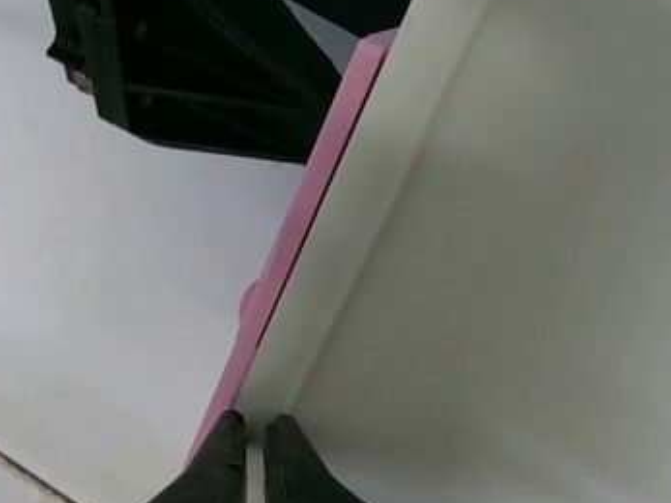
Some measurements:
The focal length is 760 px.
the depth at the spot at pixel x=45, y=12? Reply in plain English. Maybe 30.9 cm.
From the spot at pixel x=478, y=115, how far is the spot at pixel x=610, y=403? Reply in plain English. My estimate is 4.9 cm.
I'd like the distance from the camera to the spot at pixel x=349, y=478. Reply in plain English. I'd say 13.6 cm.
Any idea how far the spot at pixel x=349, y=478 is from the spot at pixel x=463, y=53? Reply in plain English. I get 7.5 cm.
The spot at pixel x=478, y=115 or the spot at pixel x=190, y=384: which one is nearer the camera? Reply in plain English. The spot at pixel x=478, y=115, by the look of it.
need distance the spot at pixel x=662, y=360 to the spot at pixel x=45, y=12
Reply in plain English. Around 27.9 cm, point to point.
